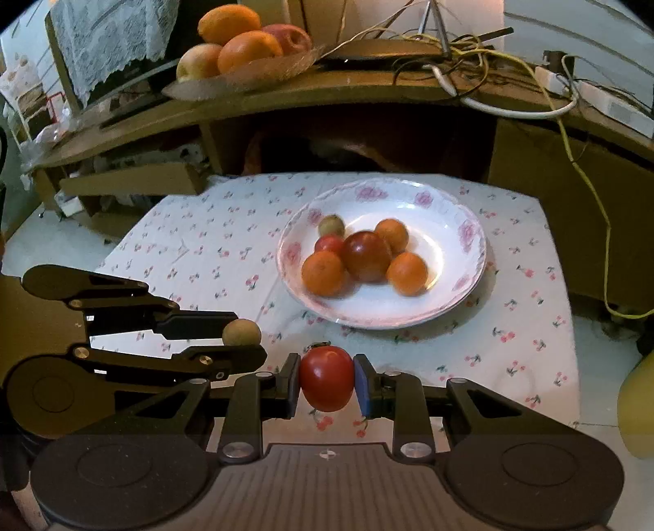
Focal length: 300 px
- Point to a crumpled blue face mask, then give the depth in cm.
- I can't see the crumpled blue face mask here.
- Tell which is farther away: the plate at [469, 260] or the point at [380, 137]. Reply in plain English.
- The point at [380, 137], it's more distant.
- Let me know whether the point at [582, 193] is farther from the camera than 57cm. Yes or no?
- no
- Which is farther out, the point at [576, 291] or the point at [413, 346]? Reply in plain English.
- It would be the point at [576, 291].
